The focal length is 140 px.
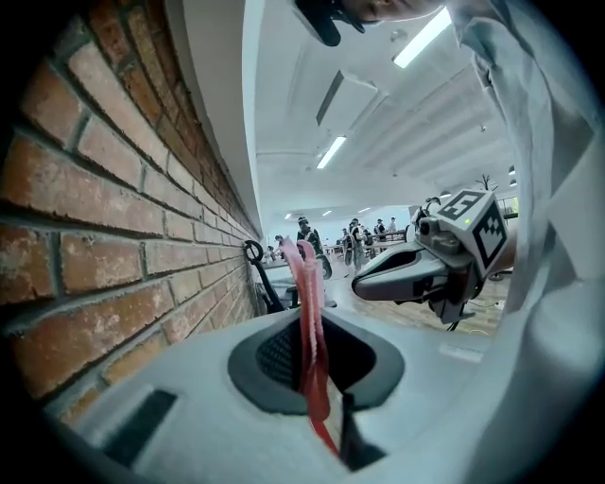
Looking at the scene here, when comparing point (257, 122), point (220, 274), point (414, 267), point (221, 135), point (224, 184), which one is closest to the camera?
point (414, 267)

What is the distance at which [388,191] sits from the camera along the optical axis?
4322 mm

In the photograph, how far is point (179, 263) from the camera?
220 millimetres

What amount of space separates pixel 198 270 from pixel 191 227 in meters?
0.108

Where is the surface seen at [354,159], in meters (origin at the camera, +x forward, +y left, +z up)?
(3.676, -1.395, 2.343)

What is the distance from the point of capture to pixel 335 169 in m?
4.074

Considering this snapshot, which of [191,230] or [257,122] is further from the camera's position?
[257,122]

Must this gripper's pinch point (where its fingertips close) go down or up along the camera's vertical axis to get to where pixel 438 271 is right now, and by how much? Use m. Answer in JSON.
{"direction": "up", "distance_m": 0.021}

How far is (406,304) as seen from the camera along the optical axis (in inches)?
68.01

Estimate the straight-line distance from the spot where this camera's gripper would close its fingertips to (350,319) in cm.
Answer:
3.7

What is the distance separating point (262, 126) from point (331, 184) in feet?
8.323

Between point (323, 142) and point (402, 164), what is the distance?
3052 millimetres

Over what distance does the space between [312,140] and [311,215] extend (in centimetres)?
253.4

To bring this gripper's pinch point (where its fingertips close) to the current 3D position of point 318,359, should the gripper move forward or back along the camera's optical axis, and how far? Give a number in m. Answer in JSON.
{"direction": "back", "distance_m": 0.031}

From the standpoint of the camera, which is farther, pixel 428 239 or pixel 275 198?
pixel 275 198

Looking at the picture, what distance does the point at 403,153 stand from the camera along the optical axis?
3.256 m

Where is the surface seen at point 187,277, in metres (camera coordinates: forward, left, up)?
(0.241, 0.247, -0.077)

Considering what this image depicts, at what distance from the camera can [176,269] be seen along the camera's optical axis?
8.11 inches

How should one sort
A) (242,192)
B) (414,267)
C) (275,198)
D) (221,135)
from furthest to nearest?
(275,198) → (242,192) → (221,135) → (414,267)

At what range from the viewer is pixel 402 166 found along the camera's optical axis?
3.895m

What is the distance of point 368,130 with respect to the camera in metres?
2.548

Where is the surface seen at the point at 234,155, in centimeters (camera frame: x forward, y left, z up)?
(45.7, 26.9, 32.0)

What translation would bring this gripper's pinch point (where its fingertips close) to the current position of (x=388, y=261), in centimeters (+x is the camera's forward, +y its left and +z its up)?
(6.8, -10.5, 2.5)

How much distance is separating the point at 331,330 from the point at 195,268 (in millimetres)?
343

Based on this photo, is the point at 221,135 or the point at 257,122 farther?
the point at 257,122

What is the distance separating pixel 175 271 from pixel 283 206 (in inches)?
156.16

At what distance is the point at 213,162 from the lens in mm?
463
